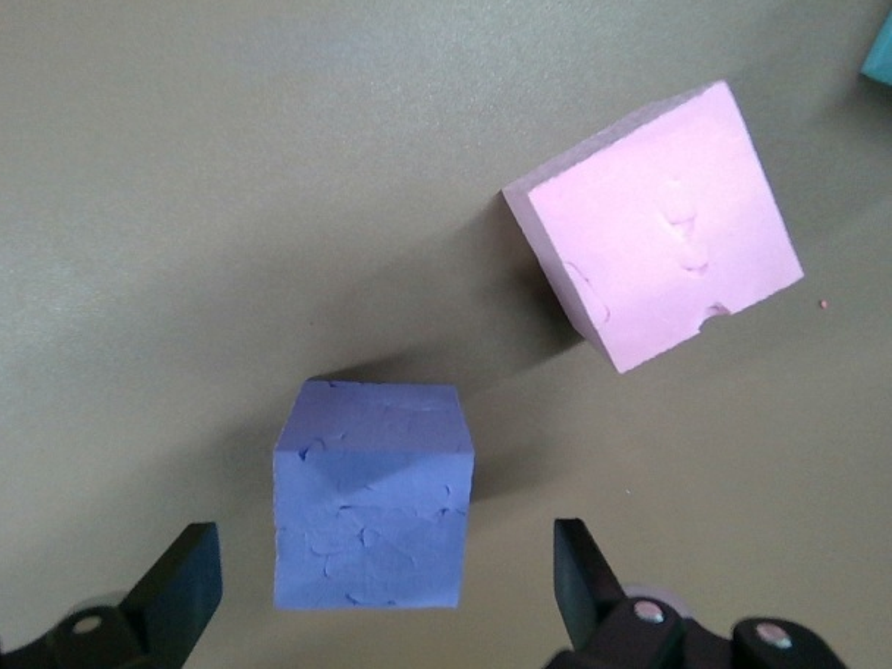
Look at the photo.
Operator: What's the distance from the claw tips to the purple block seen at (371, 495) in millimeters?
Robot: 14 mm
